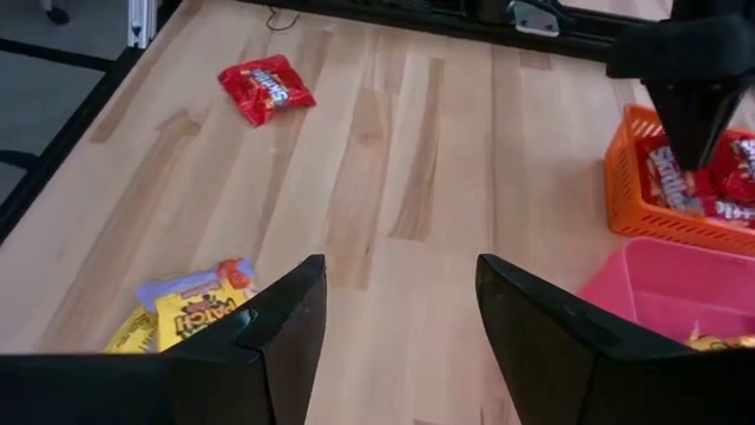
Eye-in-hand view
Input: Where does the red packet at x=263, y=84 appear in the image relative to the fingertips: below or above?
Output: above
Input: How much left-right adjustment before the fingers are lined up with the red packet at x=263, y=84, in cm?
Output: 12.1 centimeters to the left
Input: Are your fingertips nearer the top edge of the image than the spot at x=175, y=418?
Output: yes
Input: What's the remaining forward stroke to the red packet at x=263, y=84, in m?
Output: 0.297 meters
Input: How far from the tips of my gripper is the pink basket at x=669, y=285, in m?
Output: 0.285 meters
